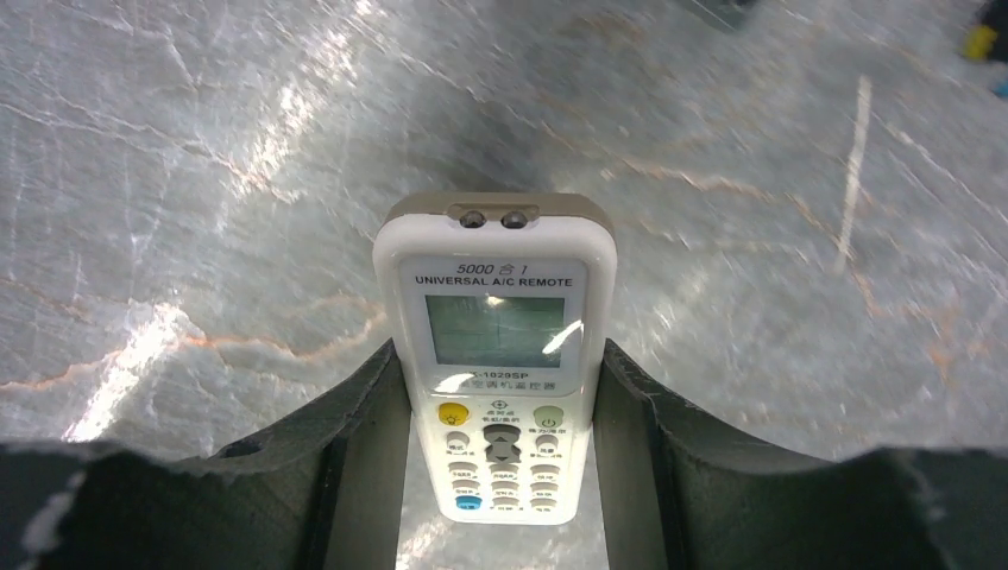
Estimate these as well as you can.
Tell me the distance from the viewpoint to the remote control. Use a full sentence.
From where the picture was taken, the remote control is about 10.1 cm away.
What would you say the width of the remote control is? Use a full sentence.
The real width of the remote control is roughly 4.8 cm.
